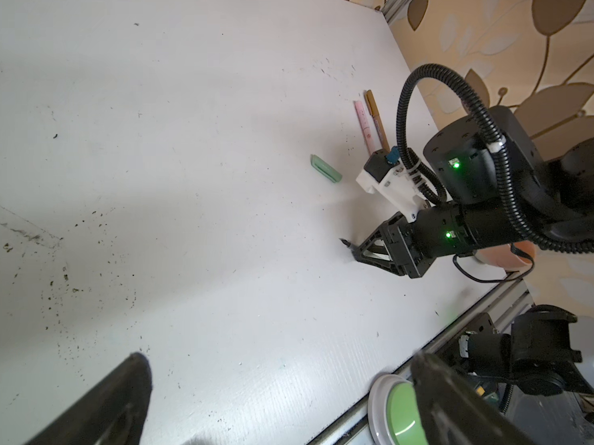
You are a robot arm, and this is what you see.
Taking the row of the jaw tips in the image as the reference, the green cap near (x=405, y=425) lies below it.
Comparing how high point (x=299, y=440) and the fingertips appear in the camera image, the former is lower.
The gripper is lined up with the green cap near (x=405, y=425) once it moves 0.145 meters right and 0.259 meters down.
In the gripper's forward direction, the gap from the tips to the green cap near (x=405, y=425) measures 0.115 meters.
